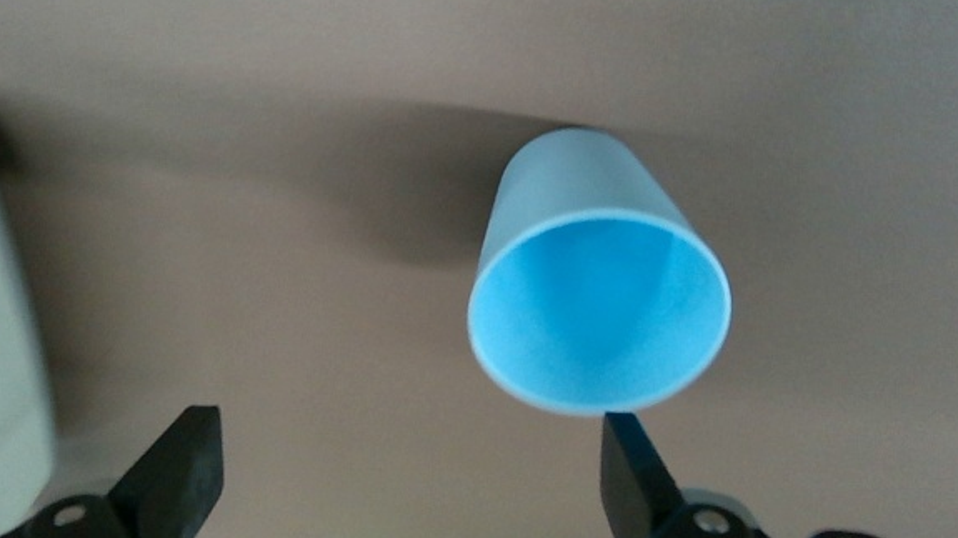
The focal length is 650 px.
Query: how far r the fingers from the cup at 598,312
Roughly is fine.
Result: 10 centimetres
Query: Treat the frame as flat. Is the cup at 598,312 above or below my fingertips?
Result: above
